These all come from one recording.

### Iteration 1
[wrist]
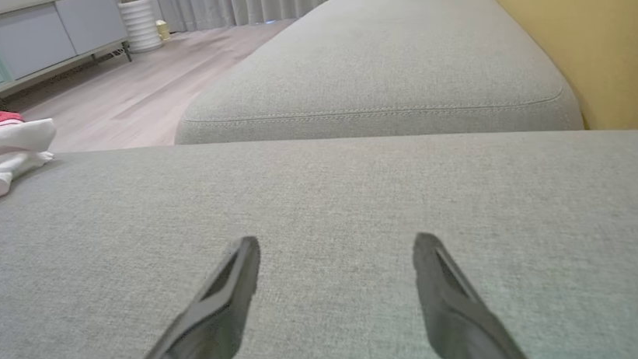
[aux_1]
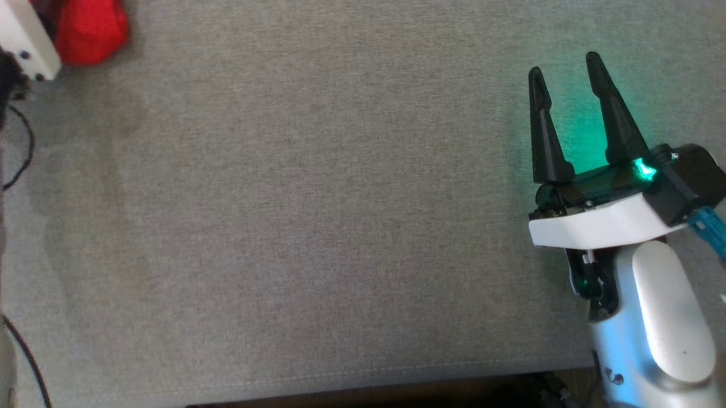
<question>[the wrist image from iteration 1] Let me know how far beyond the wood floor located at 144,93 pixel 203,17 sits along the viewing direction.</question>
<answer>170.2 centimetres</answer>
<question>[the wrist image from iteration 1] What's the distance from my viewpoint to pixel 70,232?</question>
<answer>23.8 centimetres</answer>

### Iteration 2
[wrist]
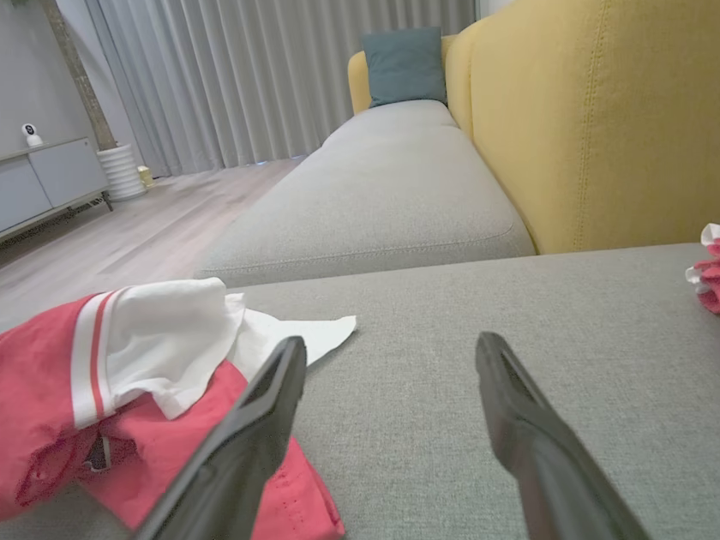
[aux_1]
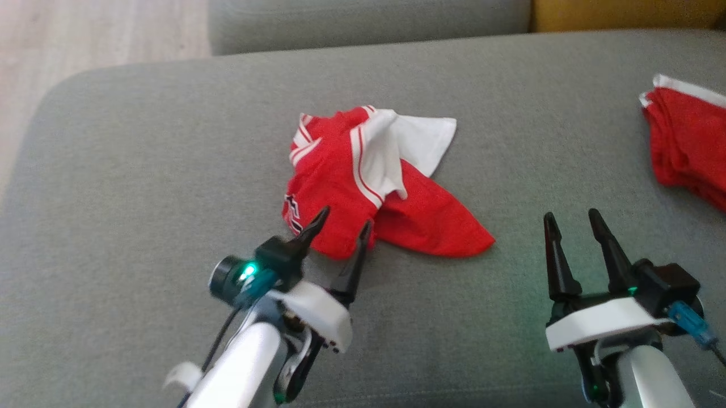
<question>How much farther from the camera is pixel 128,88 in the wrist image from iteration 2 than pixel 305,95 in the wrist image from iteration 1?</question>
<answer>325.0 centimetres</answer>

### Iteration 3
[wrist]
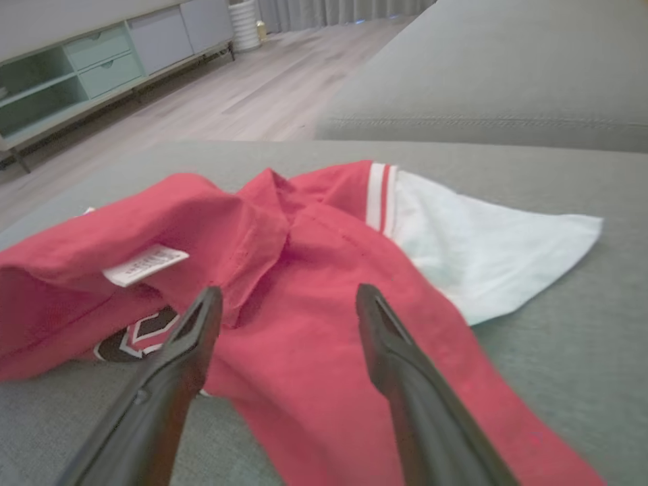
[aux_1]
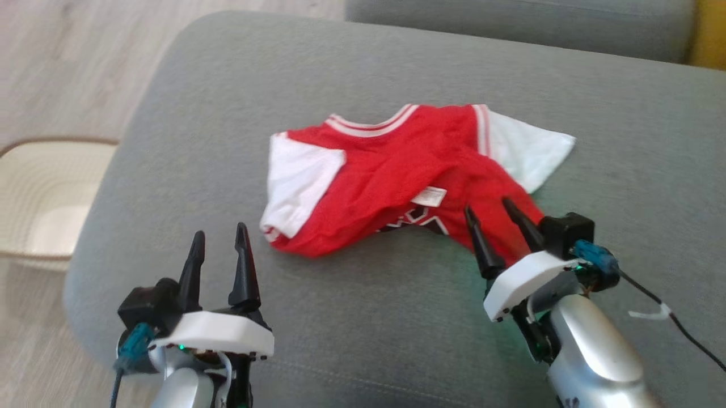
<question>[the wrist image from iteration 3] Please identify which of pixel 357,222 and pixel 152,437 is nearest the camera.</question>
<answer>Pixel 152,437</answer>
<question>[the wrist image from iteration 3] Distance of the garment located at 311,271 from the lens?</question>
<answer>14.5 centimetres</answer>
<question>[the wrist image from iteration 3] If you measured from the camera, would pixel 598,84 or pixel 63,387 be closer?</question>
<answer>Pixel 63,387</answer>
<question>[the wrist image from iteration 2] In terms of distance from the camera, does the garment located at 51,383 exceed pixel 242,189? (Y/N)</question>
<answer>N</answer>
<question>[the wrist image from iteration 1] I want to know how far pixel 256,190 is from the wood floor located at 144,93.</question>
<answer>209.9 centimetres</answer>
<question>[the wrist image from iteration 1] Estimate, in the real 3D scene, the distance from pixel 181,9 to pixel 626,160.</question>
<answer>418.3 centimetres</answer>
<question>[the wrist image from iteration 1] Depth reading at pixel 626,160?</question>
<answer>22.3 centimetres</answer>
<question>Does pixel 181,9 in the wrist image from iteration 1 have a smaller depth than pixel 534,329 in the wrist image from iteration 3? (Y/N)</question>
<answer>N</answer>
